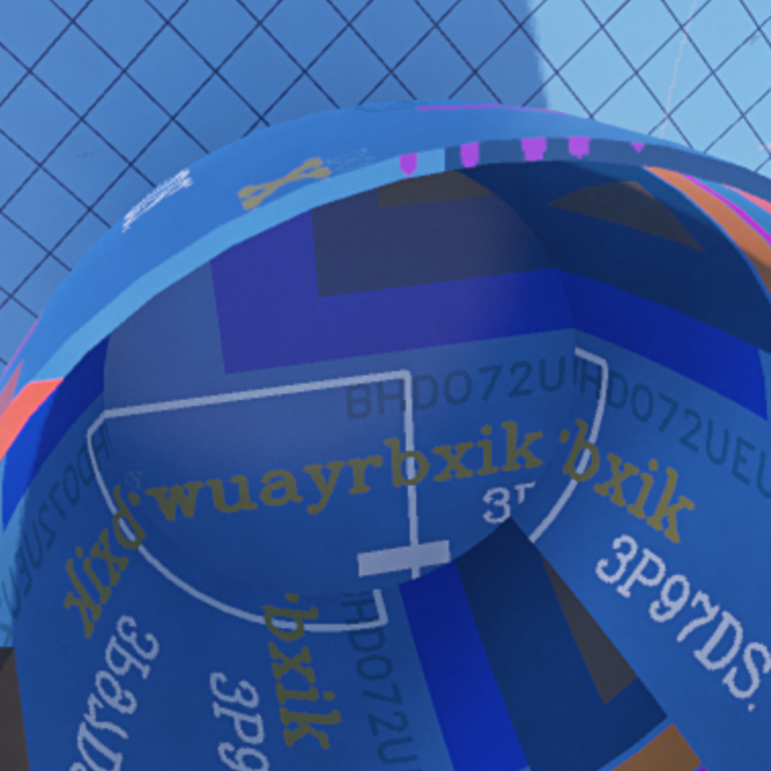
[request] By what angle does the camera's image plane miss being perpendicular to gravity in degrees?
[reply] 26°.
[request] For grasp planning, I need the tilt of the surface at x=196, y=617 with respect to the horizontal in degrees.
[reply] 72°.
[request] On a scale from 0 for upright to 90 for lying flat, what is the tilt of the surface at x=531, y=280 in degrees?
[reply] 90°.
